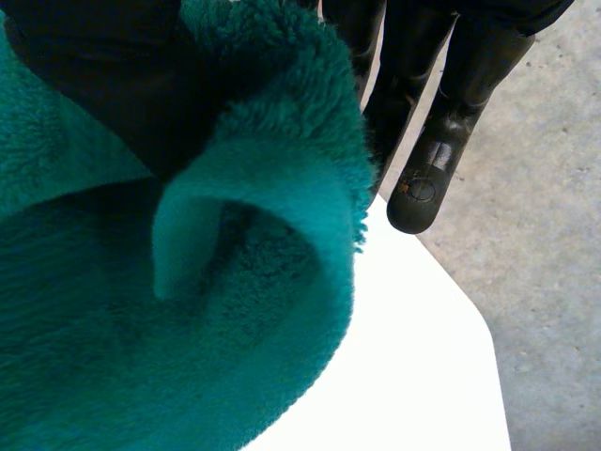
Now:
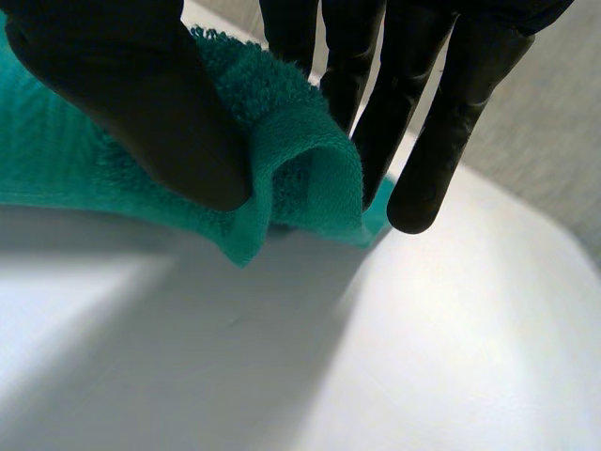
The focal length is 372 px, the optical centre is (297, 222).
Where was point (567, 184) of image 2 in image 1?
[500, 277]
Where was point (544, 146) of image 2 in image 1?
[489, 234]
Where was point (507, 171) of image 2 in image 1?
[449, 247]
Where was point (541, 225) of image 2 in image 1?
[463, 315]
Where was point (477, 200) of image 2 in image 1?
[407, 278]
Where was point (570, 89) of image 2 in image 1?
[528, 188]
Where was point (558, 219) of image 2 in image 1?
[482, 307]
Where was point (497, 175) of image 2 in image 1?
[438, 248]
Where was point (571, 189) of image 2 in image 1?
[502, 283]
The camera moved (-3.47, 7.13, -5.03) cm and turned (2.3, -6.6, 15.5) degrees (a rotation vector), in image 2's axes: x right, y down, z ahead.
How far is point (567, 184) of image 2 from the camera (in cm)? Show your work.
Match in image 1: (500, 277)
Lens distortion: small
Corrected for the turn = (500, 277) rotated by (-2.3, 6.6, -15.5) degrees = (570, 230)
Shift in y = 230 - 184 = 46 px
Pixels from centre = 230 - 222 = 8 px
Depth = (focal length * move down - pixels from centre * move ahead) / shift = (372 * 7.13 - 8 * (-5.03)) / 46 = (2652.36 - (-40.24)) / 46 = 2692.6 / 46 = 58.5 cm
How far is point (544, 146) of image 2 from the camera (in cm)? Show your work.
Match in image 1: (489, 234)
Lens distortion: small
Corrected for the turn = (489, 234) rotated by (-2.3, 6.6, -15.5) degrees = (544, 189)
Shift in y = 189 - 146 = 43 px
Pixels from centre = 189 - 222 = -33 px
Depth = (focal length * move down - pixels from centre * move ahead) / shift = (372 * 7.13 - (-33) * (-5.03)) / 43 = (2652.36 - 165.99) / 43 = 2486.37 / 43 = 57.8 cm
